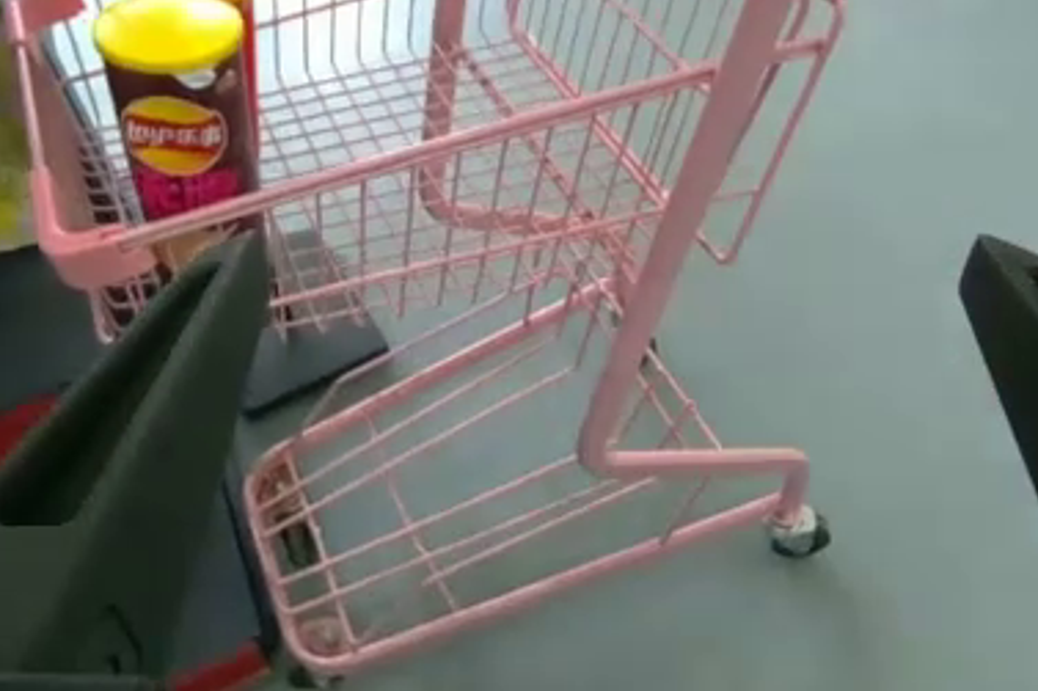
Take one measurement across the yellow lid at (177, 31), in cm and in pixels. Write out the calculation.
Real size ≈ 6.7 cm
Edges: (94, 31), (240, 31)
Size in pixels = 240 - 94 = 146 px
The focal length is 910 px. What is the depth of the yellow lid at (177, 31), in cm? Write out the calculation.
Depth = focal length * real size / size in pixels = 910 * 6.7 / 146 = 41.8 cm
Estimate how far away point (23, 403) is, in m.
0.669
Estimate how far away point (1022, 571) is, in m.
1.150
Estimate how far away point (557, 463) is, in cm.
120.5
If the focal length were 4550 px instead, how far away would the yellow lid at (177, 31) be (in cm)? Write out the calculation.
Depth = focal length * real size / size in pixels = 4550 * 6.7 / 146 = 208.8 cm
